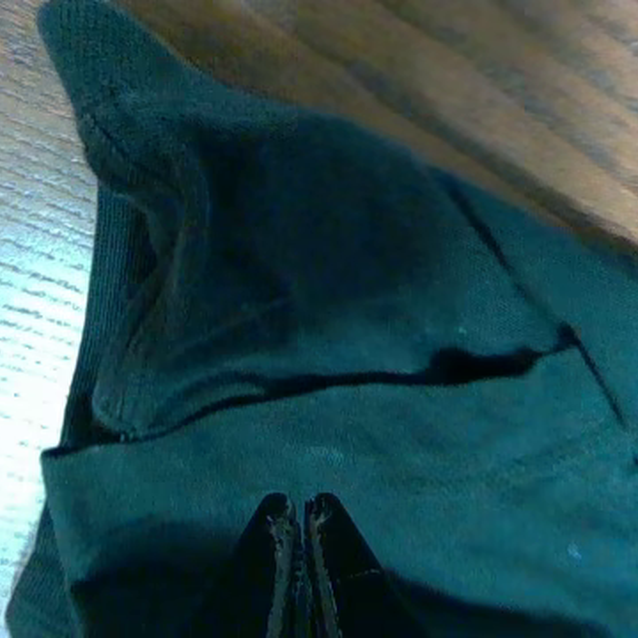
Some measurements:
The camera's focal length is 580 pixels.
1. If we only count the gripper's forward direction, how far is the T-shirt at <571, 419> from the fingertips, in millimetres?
approx. 50 millimetres
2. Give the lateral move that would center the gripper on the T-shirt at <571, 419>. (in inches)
right by 2.7 inches
